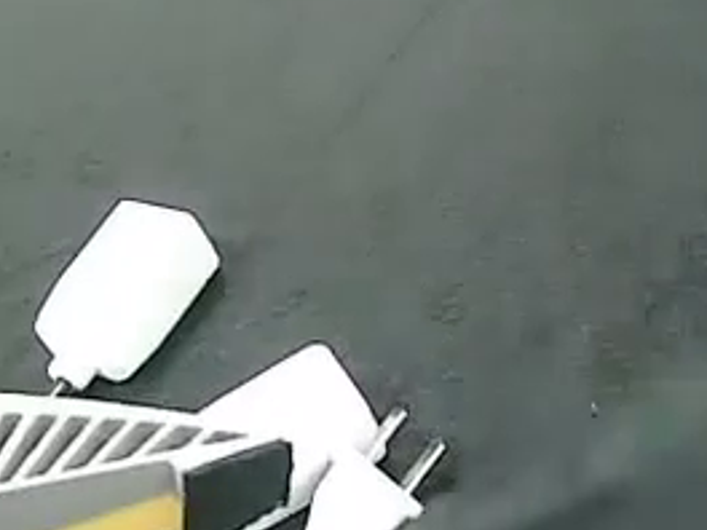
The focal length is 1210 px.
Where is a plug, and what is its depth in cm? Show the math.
Position in the image: (137, 274)
Opposite edges: (56, 379), (186, 213)
Size in the image = √((186 - 56)² + (379 - 213)²) = 211 px
Physical size ≈ 5.8 cm
Depth = focal length · physical size / size in the image = 1210 · 5.8 / 211 = 33.3 cm
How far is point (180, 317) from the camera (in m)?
0.344
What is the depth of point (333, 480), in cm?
28.3
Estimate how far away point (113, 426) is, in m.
0.159
